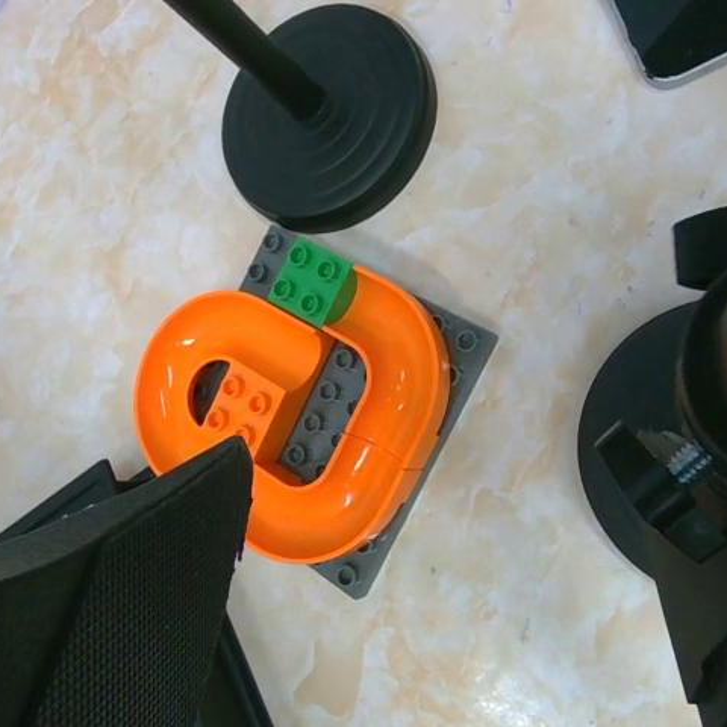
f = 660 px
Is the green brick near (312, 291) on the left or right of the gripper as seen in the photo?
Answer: I'd say left.
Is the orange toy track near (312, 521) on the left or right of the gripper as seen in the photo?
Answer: I'd say left.
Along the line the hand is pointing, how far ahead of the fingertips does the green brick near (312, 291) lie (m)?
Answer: Still 0.124 meters.
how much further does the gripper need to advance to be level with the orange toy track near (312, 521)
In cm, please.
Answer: Around 4.4 centimeters to go.
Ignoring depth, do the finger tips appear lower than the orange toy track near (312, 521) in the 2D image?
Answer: No.
